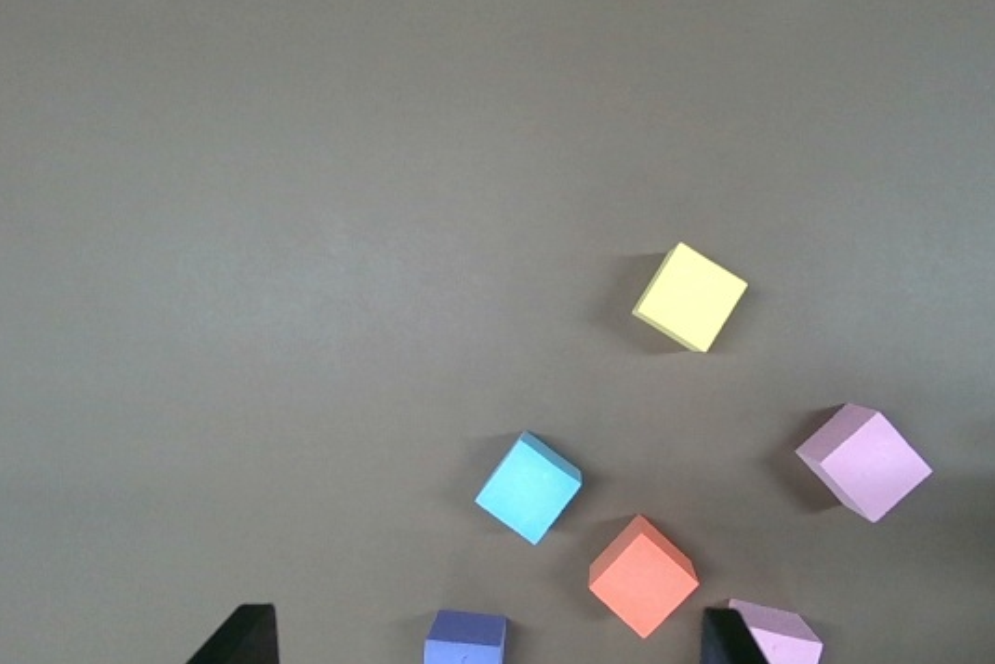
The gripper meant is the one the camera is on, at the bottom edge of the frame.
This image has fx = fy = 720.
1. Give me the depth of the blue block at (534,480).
560 mm.
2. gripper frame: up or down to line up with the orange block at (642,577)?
Down.
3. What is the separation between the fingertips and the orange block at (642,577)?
416 mm.
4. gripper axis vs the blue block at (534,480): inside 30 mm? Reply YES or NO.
NO.
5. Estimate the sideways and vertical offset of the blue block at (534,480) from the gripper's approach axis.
10 mm to the right and 53 mm down.
